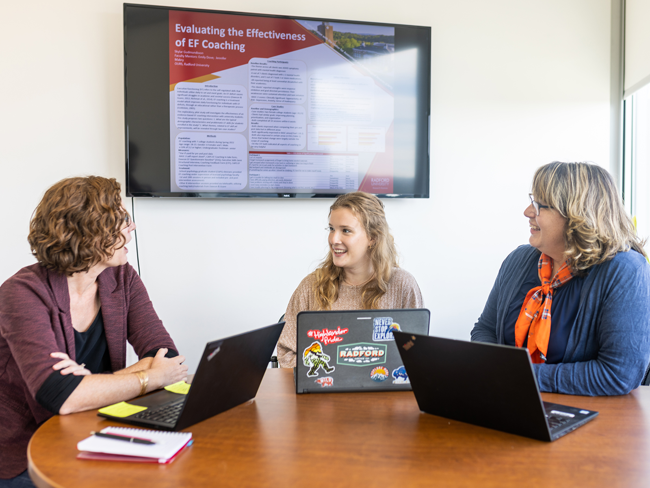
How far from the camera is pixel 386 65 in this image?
2.71 metres

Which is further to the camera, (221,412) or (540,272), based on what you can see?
(540,272)

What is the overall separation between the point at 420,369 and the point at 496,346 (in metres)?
0.23

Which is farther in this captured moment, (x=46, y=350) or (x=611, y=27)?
(x=611, y=27)

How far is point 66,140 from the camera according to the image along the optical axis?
249 cm

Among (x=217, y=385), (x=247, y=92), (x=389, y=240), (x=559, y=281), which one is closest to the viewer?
(x=217, y=385)

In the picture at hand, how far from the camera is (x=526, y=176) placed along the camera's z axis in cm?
287

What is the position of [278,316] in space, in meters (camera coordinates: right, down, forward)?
(-0.26, 0.40, 2.73)

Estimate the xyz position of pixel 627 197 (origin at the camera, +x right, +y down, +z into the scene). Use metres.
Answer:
(1.77, -0.27, 2.85)

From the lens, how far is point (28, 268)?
1.52 metres

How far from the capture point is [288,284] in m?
2.73

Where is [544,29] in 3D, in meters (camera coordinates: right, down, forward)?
(1.27, -1.23, 2.82)

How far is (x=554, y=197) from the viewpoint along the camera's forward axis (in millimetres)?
1639

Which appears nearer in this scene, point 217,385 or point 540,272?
point 217,385

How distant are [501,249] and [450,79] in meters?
1.02

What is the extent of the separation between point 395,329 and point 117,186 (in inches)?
38.4

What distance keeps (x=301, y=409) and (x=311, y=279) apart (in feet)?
2.87

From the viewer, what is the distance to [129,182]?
8.16 feet

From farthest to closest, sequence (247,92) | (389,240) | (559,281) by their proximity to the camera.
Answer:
(247,92)
(389,240)
(559,281)

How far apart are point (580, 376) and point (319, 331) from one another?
0.74 meters

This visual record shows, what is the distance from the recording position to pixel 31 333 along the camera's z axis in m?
1.35

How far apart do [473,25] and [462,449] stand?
2466 millimetres

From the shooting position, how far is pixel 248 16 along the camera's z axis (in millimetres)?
2546
